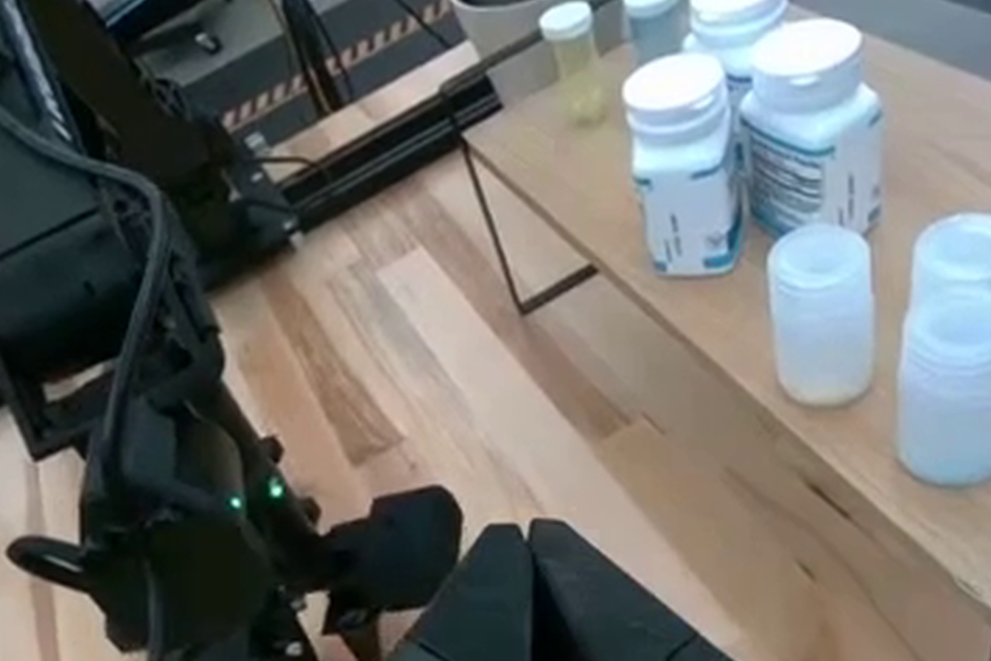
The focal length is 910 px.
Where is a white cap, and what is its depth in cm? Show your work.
Location: (807, 54)
Opposite edges: (754, 64), (860, 64)
Size in the image = 860 − 754 = 106 px
Physical size ≈ 3.8 cm
Distance from the camera = focal length × physical size ÷ size in the image = 910 × 3.8 ÷ 106 = 32.6 cm
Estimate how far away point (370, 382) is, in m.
0.658
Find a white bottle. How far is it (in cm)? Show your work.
Location: (807, 113)
Opposite edges: (746, 128), (880, 124)
Size in the image = √((880 − 746)² + (128 − 124)²) = 134 px
Physical size ≈ 4.9 cm
Distance from the camera = focal length × physical size ÷ size in the image = 910 × 4.9 ÷ 134 = 33.3 cm
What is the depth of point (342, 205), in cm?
83.1
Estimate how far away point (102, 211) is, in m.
0.341
